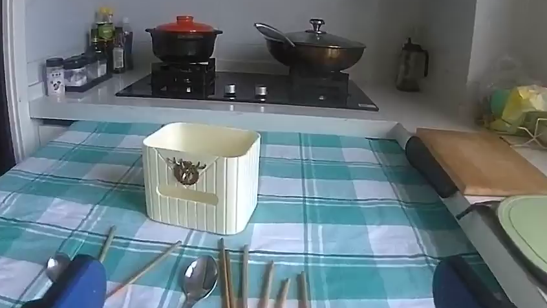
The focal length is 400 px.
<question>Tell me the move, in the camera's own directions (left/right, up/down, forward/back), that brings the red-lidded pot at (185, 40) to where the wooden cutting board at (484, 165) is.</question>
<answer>right 0.664 metres; down 0.355 metres; back 0.511 metres</answer>
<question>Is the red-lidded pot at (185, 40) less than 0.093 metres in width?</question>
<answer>no</answer>
